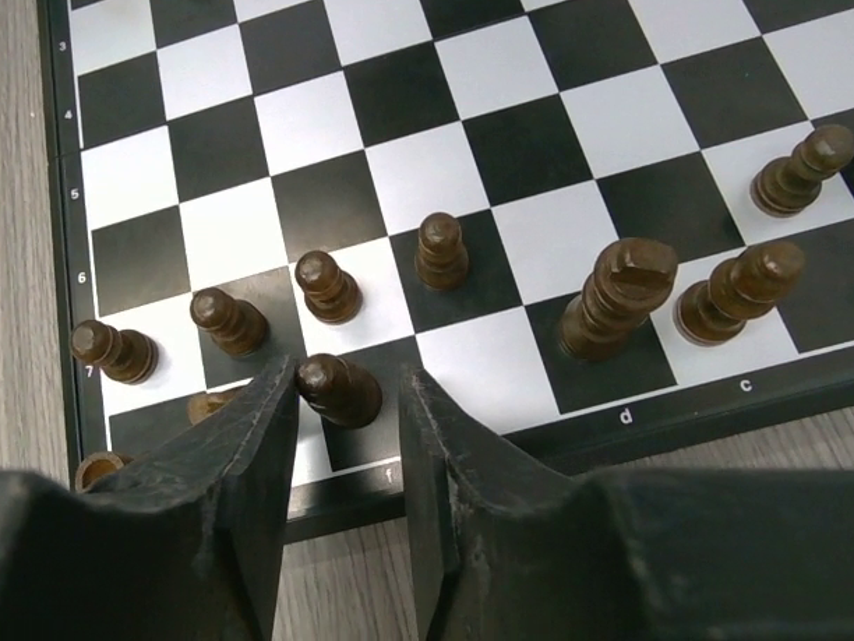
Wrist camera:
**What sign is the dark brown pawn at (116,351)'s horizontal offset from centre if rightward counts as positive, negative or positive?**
negative

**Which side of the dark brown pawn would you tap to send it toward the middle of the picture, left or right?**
left

